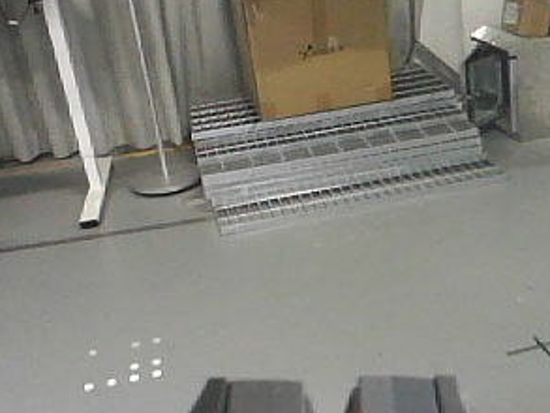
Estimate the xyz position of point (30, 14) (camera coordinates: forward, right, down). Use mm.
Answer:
(3488, -890, -706)

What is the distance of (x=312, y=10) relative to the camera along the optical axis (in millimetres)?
3092

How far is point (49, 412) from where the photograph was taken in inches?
82.94

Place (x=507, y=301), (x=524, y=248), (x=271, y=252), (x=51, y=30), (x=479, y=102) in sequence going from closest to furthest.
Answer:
1. (x=507, y=301)
2. (x=524, y=248)
3. (x=271, y=252)
4. (x=51, y=30)
5. (x=479, y=102)

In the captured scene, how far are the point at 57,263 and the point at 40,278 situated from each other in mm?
89

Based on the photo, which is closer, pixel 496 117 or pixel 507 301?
pixel 507 301

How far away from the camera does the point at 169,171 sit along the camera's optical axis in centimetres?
344.9

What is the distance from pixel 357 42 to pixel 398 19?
586mm

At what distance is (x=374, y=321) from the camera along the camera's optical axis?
2258 millimetres

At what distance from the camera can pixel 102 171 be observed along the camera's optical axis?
3457mm

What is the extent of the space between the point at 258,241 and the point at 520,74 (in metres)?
1.138

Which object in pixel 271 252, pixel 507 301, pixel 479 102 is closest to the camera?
pixel 507 301

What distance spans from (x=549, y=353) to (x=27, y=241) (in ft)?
5.755

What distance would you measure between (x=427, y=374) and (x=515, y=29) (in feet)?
5.508

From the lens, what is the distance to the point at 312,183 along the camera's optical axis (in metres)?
3.051

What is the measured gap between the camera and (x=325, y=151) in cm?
307.5

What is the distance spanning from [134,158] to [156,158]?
0.100m

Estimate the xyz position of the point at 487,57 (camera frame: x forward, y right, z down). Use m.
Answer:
(3.320, 0.767, -0.540)

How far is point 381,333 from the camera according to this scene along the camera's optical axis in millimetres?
2205

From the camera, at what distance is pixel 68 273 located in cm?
277.6

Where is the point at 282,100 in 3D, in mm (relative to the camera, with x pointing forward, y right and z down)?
(3185, 27, -364)

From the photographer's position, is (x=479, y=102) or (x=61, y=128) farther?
(x=61, y=128)
